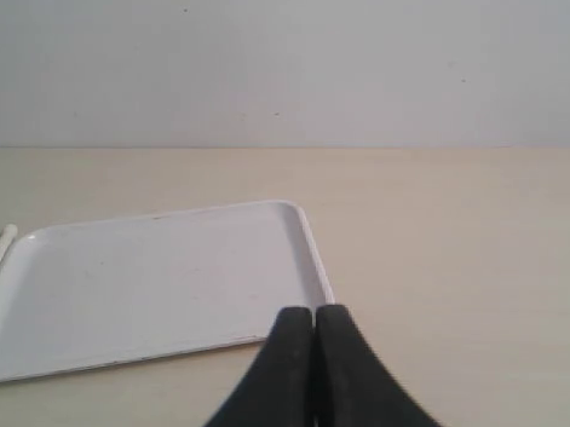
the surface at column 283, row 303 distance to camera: 18 in
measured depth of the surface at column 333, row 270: 19 in
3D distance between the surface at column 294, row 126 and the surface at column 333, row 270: 10 in
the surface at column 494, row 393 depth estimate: 15 in
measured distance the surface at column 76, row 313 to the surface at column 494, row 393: 12 in
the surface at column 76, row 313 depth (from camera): 18 in
